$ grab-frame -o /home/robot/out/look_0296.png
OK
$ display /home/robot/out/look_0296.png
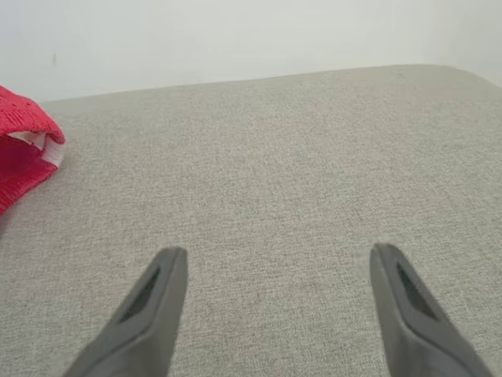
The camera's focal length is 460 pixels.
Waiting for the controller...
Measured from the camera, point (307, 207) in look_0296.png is twenty-eight centimetres away.
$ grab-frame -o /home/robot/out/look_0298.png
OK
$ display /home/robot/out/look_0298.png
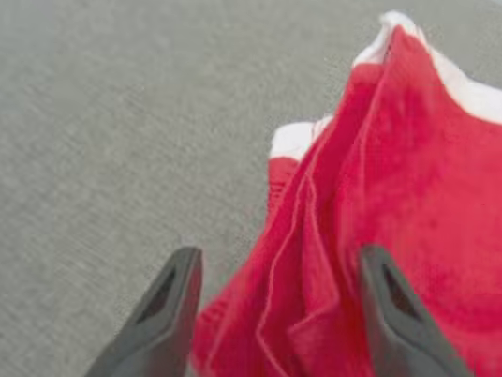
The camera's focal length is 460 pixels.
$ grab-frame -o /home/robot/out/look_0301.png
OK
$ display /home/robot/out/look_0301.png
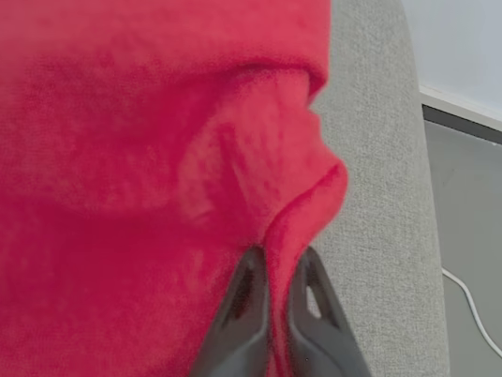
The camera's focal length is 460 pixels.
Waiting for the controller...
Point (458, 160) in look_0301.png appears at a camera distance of seventy-five centimetres.
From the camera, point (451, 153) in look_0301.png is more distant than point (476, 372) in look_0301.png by twelve centimetres.
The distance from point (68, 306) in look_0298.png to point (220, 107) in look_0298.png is ten centimetres.
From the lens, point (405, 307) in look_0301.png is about twenty-four centimetres away.
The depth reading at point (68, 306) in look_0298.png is fifteen centimetres.
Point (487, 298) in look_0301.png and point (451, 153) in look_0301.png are twenty-five centimetres apart.
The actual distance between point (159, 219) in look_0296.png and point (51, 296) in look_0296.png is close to seven centimetres.
